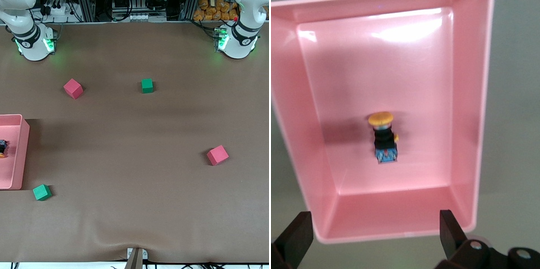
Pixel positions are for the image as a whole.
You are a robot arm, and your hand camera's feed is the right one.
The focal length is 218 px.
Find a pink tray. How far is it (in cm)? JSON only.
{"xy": [474, 112], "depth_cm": 26.5}
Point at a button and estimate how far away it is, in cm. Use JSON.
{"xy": [384, 137], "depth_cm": 33.7}
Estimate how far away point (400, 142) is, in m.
0.372
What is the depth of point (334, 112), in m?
0.351
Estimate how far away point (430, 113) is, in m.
0.350
